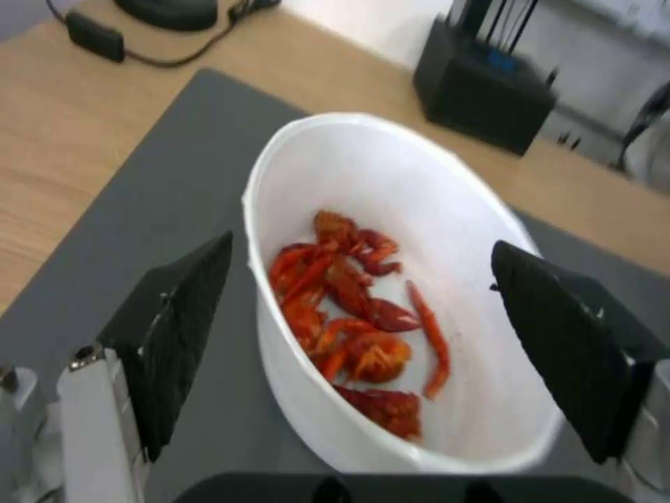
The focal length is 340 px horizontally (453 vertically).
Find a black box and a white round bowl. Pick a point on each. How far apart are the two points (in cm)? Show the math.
Black box: at (478, 89), depth: about 54.7 cm
White round bowl: at (361, 166), depth: about 32.7 cm
Gap across the image: about 25.0 cm
Depth gap = 54.7 - 32.7 = 22.0 cm
Total distance = sqrt(gap across the image^2 + depth gap^2) = sqrt(25.0^2 + 22.0^2) = 33.3 cm
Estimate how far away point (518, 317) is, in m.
0.110
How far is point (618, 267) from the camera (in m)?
0.512
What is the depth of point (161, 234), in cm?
29.3
